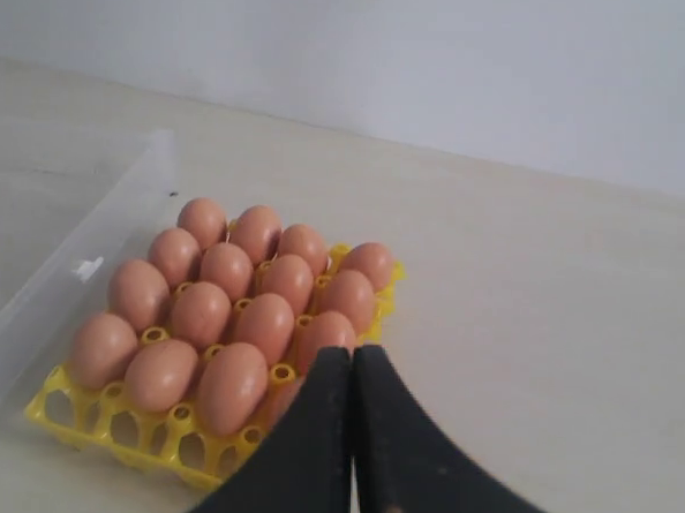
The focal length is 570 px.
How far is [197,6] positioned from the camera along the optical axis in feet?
2.24

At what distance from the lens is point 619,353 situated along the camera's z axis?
500 mm

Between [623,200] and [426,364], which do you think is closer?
[426,364]

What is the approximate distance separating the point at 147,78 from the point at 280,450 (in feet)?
2.58

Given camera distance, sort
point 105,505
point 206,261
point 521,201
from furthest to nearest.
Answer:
point 521,201, point 206,261, point 105,505

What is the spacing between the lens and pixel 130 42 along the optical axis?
2.425 feet

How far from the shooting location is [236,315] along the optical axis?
1.393 feet

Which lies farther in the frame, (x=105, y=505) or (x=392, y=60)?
(x=392, y=60)

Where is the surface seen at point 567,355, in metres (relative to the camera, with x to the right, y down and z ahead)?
(0.192, 0.084, 0.492)

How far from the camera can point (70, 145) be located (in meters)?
0.58

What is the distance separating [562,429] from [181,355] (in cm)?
28.5

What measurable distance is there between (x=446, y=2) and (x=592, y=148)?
245mm

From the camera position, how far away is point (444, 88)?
2.210 ft

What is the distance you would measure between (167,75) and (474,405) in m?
0.58

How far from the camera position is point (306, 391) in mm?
97

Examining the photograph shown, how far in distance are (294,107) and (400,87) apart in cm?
14.6

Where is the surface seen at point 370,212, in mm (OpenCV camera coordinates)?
(31, -48, 622)

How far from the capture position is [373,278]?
0.46 m

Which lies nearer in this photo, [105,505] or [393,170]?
[105,505]

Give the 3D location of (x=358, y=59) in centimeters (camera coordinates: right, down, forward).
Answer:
(1.9, -23.8, 67.7)

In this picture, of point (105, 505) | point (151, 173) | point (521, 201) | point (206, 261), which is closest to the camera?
point (105, 505)

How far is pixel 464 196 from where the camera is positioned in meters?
0.66

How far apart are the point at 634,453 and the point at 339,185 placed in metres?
0.39
